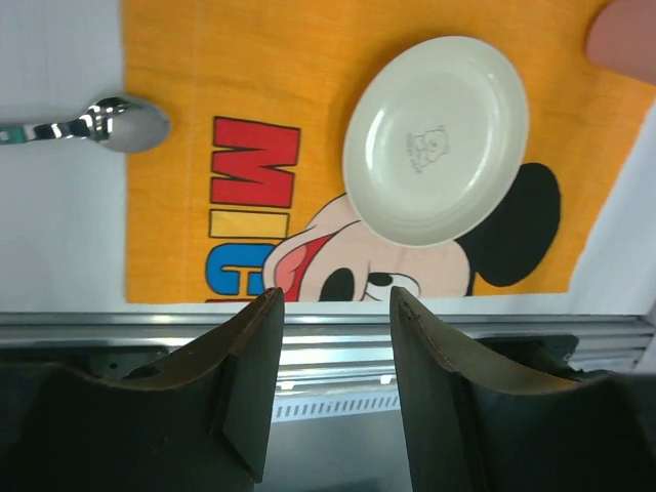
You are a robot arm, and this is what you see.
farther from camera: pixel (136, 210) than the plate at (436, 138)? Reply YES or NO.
NO

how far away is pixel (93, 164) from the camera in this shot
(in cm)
roughly 30.9 centimetres

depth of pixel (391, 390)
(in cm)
roughly 54.0 centimetres

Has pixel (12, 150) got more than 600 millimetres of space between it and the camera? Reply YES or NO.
NO

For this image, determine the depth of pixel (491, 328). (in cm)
roughly 56.4 centimetres

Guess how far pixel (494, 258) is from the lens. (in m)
roughly 0.500 metres

